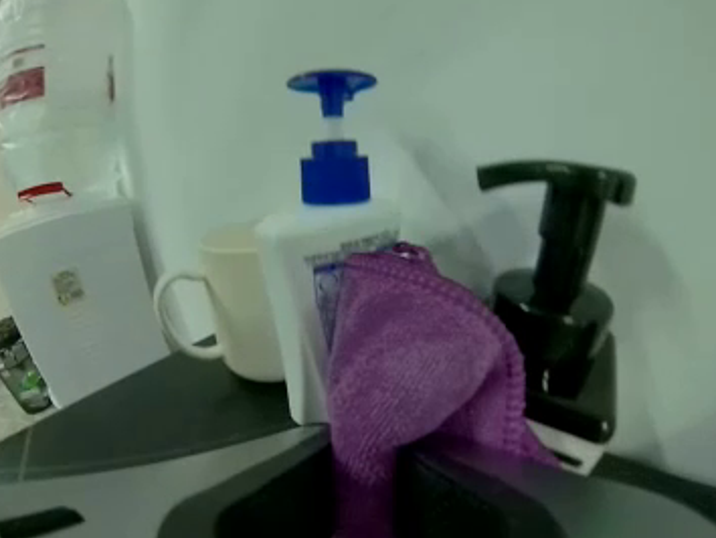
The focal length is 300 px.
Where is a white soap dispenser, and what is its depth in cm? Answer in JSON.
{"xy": [304, 245], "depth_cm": 11.3}
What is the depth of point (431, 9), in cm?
11.9
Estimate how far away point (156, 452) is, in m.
0.132
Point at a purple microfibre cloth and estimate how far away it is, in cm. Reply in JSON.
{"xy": [421, 361], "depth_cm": 9.4}
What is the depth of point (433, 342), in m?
0.096
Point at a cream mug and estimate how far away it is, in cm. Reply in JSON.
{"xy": [231, 280], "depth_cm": 15.4}
